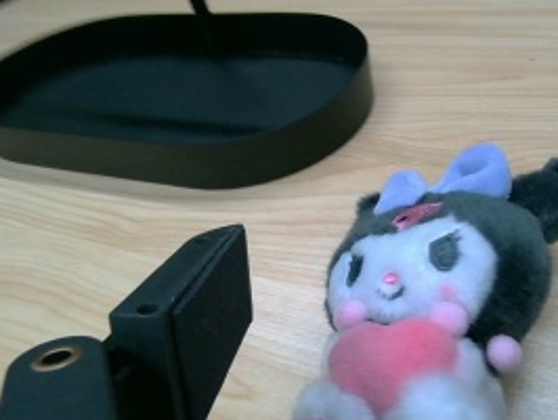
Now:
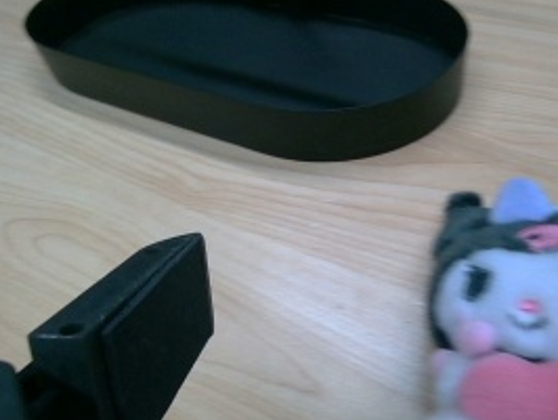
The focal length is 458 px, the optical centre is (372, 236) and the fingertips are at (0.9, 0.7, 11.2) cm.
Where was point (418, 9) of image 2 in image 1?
[323, 32]
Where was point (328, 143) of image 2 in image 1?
[249, 169]
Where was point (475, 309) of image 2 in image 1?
[352, 292]
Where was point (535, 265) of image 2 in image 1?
[395, 242]
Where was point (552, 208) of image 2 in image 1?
[424, 191]
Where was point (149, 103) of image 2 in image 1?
[81, 159]
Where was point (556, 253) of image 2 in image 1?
[413, 227]
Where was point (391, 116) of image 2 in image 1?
[301, 134]
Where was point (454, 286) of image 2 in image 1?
[338, 276]
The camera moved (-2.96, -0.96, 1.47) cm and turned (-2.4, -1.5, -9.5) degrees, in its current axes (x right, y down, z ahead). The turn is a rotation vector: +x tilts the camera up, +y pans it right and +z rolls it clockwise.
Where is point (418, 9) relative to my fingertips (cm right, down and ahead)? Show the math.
In image 1: (323, 32)
Lens distortion: small
With the camera's turn undone = (323, 32) rotated by (2.4, 1.5, 9.5) degrees = (371, 5)
Parallax in x = 371 - 418 = -47 px
Pixels from centre = 371 - 372 = -1 px
Depth = (focal length · move right - pixels from centre · move ahead) / parallax = (458 · (-2.96) - (-1) · 1.47) / (-47) = (-1355.68 - (-1.47)) / (-47) = -1354.21 / (-47) = 28.8 cm
Right of the camera ≈ 2.9 cm
Down from the camera ≈ -14.4 cm
Offset = (right, down, depth) - fingertips = (2.9, -14.4, 28.8) - (0.9, 0.7, 11.2) = (2.0, -15.1, 17.6) cm
Would the fingertips close on that exact spot? no
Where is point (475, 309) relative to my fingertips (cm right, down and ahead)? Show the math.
In image 1: (352, 292)
Lens distortion: small
With the camera's turn undone = (352, 292) rotated by (2.4, 1.5, 9.5) degrees = (357, 270)
Parallax in x = 357 - 475 = -118 px
Pixels from centre = 357 - 372 = -15 px
Depth = (focal length · move right - pixels from centre · move ahead) / parallax = (458 · (-2.96) - (-15) · 1.47) / (-118) = (-1355.68 - (-22.05)) / (-118) = -1333.63 / (-118) = 11.3 cm
Right of the camera = (x - centre x) · depth / focal length = (475 - 372) · 11.3 / 458 = 2.5 cm
Down from the camera = (y - centre y) · depth / focal length = (309 - 236) · 11.3 / 458 = 1.8 cm
Offset = (right, down, depth) - fingertips = (2.5, 1.8, 11.3) - (0.9, 0.7, 11.2) = (1.6, 1.1, 0.1) cm
Would the fingertips close on that exact spot? maybe
